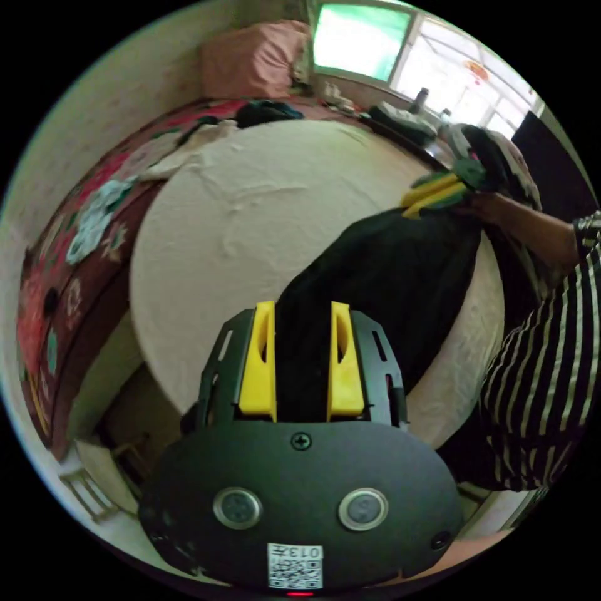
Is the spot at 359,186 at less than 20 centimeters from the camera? no
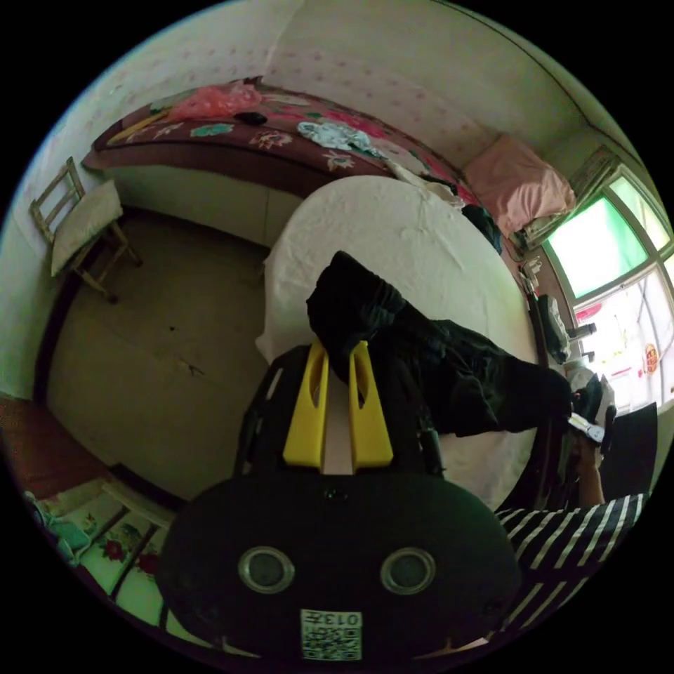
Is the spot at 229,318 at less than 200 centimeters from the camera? yes
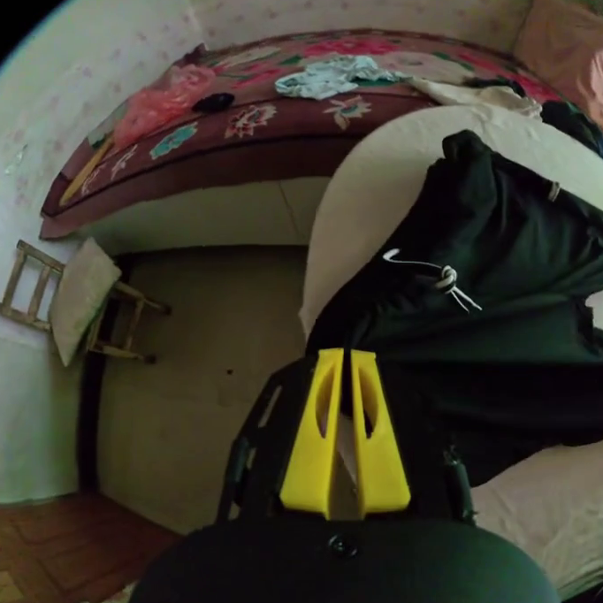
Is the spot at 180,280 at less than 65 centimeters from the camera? no
